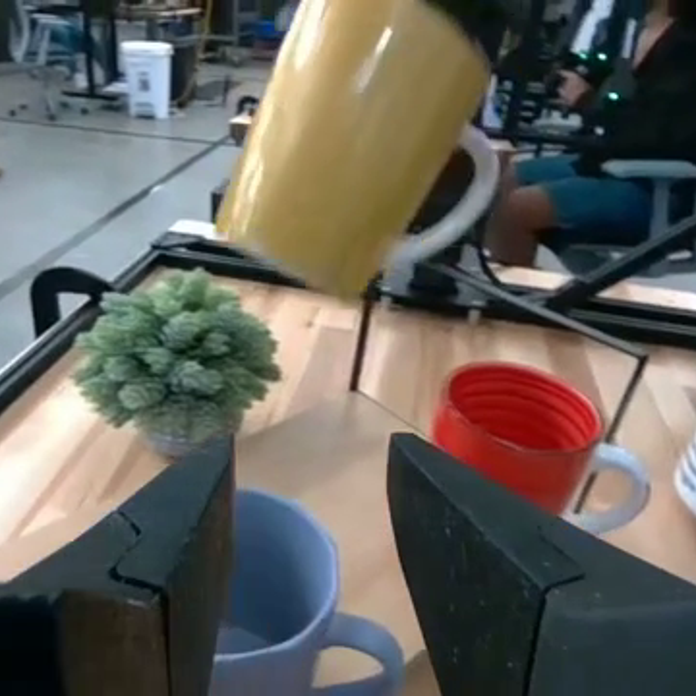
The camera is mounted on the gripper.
1. Would the spiky green potted plant need a longer hook than the yellow mug located at (381, 76) to pull it in to the camera?
A: no B: yes
B
2. Sorting detections by x ascending, would the spiky green potted plant come before or after an object sitting exactly at the image centre?
A: after B: before
B
3. If the camera panned right, would the spiky green potted plant's distance from the centre of the view grow?
A: yes B: no
A
4. With one ping from a sonar on the camera, would it pick up the echo off the yellow mug located at (381, 76) before the one off the spiky green potted plant?
A: no B: yes
B
